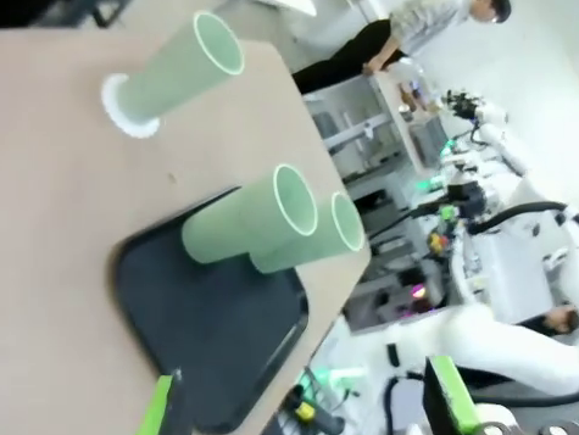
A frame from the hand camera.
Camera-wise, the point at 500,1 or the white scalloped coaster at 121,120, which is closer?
white scalloped coaster at 121,120

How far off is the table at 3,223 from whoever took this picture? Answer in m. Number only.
0.358

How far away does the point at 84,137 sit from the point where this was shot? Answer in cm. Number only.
47.9

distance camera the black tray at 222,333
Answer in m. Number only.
0.564

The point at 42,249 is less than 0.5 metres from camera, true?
Yes

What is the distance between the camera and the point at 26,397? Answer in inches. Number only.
12.6

